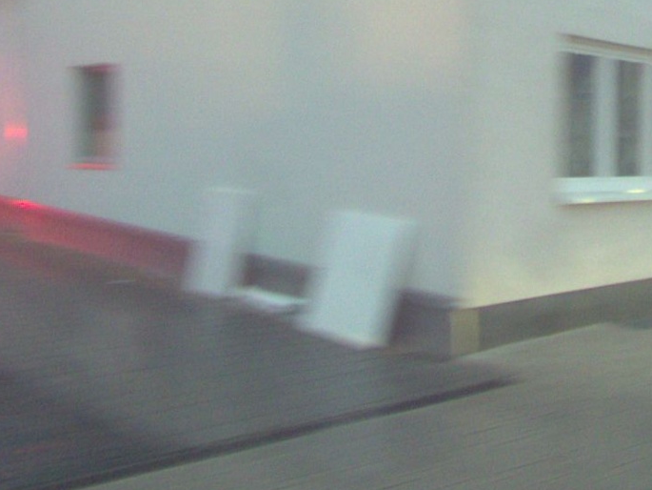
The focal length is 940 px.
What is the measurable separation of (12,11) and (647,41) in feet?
26.1

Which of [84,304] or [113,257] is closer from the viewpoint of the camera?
[84,304]

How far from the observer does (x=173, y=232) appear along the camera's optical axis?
937 cm

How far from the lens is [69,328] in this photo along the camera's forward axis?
7065mm

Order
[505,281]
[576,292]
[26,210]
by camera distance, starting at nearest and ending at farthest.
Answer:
[505,281] → [576,292] → [26,210]

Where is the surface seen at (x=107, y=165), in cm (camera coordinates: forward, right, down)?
(1044, -234, -84)

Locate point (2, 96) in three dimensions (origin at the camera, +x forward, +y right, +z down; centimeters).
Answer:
(1247, -411, -183)

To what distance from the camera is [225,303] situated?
8.18 m

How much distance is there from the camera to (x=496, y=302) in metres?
6.77

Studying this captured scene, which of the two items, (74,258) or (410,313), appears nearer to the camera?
(410,313)

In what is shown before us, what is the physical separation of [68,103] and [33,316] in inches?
168

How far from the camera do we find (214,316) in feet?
25.1

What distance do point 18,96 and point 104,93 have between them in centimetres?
187

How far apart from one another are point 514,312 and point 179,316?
265cm

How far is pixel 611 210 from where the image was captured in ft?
25.2

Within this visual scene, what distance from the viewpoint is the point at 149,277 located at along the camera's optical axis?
9.25 meters

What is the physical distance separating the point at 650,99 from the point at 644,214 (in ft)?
3.31

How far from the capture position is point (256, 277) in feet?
27.8

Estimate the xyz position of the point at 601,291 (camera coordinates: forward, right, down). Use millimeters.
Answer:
(7593, 2250, 368)

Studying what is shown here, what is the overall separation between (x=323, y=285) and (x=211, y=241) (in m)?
1.70

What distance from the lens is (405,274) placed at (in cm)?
703

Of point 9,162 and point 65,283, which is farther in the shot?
point 9,162

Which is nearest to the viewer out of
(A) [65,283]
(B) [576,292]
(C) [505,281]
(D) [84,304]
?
(C) [505,281]
